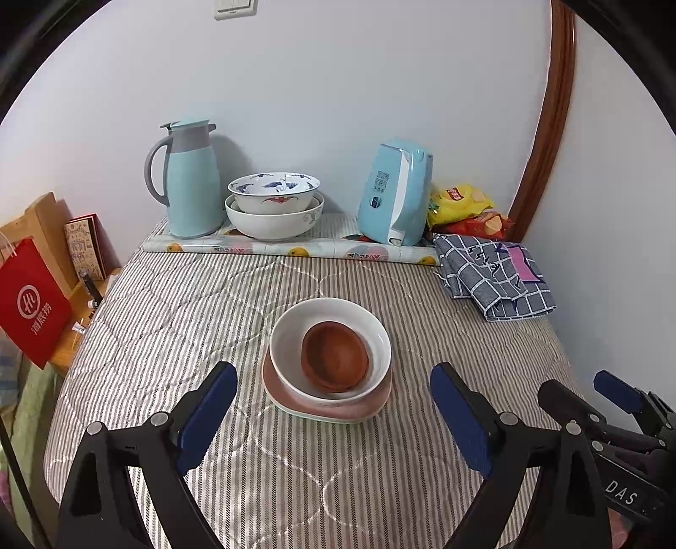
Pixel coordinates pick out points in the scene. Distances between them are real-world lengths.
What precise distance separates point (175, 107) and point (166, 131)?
2.52 inches

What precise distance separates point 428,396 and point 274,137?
0.566 m

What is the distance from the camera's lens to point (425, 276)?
0.477 meters

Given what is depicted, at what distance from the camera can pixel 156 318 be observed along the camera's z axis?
1.095 feet

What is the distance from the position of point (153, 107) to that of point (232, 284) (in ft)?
1.605

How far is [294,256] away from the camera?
1.524ft

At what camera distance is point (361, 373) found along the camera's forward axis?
10.10 inches

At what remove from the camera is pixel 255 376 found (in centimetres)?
29.8

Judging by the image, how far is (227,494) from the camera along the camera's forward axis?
0.189m

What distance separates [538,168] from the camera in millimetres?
496

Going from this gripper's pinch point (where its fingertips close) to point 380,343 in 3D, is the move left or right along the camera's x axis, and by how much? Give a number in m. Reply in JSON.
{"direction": "right", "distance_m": 0.050}

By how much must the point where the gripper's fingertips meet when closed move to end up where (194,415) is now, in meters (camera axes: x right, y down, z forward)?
(-0.047, 0.006, -0.059)

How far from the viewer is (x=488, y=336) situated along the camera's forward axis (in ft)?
1.249

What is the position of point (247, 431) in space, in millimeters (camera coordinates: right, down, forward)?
(-95, 151, 245)

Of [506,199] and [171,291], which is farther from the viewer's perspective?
[506,199]

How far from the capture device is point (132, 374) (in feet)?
0.855

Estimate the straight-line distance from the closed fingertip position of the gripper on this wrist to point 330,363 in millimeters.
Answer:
133

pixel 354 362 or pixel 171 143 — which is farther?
pixel 171 143

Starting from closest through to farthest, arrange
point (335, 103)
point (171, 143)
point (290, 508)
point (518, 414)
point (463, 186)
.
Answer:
point (290, 508), point (518, 414), point (171, 143), point (335, 103), point (463, 186)

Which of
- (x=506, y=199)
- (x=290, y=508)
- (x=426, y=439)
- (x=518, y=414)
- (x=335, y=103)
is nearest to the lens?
(x=290, y=508)

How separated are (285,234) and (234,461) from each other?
14.38 inches

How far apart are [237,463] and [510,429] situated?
260mm

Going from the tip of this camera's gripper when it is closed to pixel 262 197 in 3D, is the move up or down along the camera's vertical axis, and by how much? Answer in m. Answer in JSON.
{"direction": "up", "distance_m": 0.195}

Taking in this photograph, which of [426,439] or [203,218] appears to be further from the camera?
[203,218]

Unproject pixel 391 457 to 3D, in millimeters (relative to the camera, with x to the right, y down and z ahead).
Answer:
(63, 181, 240)

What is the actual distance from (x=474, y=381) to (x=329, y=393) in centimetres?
22.2

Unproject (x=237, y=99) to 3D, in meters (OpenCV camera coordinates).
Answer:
(-0.206, -0.414, 0.411)
